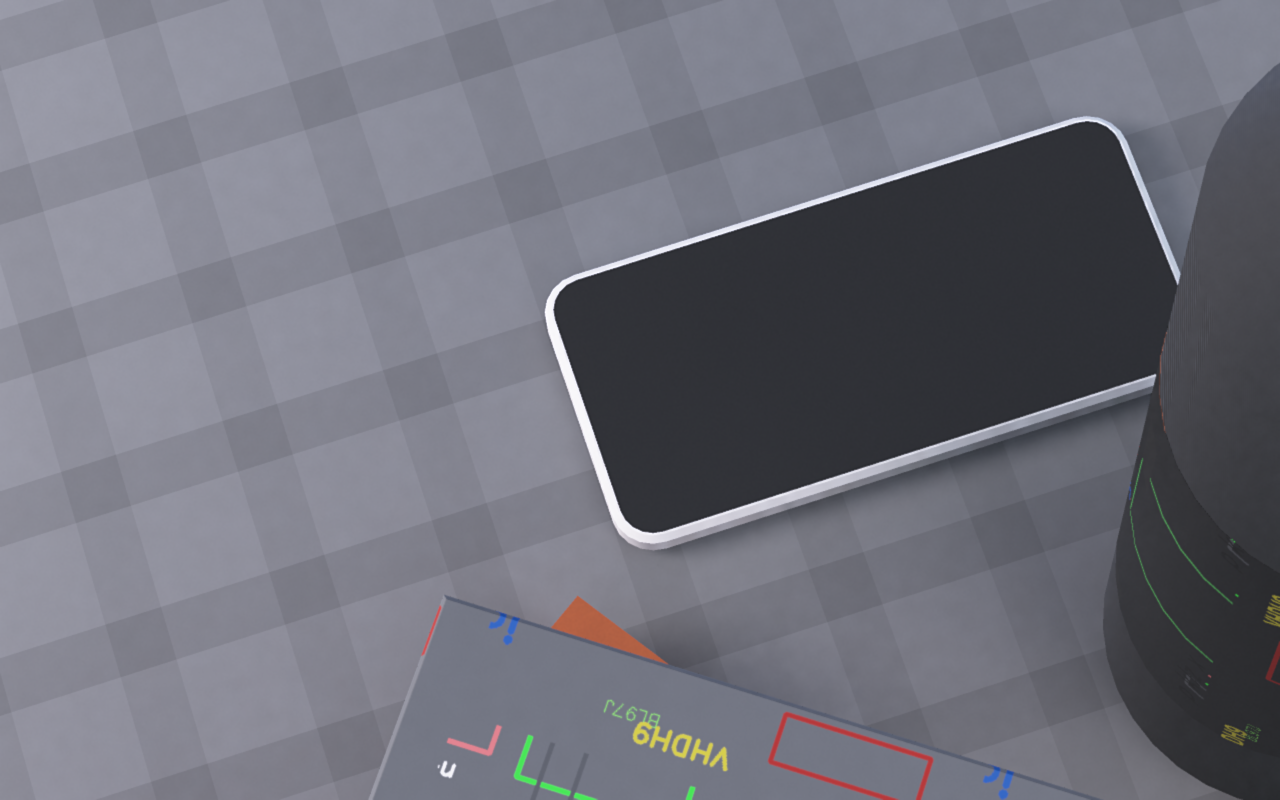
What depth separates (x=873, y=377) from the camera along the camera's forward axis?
0.944m

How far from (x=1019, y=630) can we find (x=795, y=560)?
0.055 m

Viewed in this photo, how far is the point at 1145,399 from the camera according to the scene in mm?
948

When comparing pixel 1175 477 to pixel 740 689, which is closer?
pixel 740 689

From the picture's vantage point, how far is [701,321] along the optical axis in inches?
37.41

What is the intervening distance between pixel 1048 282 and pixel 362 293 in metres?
0.165

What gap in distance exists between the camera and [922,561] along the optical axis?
0.936 metres

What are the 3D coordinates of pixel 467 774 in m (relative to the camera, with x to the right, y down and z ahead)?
(-0.026, 0.057, 0.607)

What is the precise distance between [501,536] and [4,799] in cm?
13.1

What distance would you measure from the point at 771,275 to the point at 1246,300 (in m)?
0.267

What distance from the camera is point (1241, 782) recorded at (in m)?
0.901

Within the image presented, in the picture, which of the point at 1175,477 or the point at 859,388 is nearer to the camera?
the point at 1175,477

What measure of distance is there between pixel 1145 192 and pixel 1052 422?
0.204 feet

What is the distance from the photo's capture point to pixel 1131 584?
86.5cm

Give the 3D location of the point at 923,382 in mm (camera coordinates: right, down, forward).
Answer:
(67, -4, 943)

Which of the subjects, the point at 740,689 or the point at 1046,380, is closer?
the point at 740,689

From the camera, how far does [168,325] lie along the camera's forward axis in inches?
37.95

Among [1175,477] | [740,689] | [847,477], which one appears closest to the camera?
[740,689]

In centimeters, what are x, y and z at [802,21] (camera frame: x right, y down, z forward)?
(4.0, -9.4, 98.6)

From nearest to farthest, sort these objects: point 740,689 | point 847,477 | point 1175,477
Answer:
point 740,689 → point 1175,477 → point 847,477

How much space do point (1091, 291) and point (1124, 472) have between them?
4.4cm

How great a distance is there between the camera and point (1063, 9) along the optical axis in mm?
985

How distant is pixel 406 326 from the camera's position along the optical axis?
96.2cm
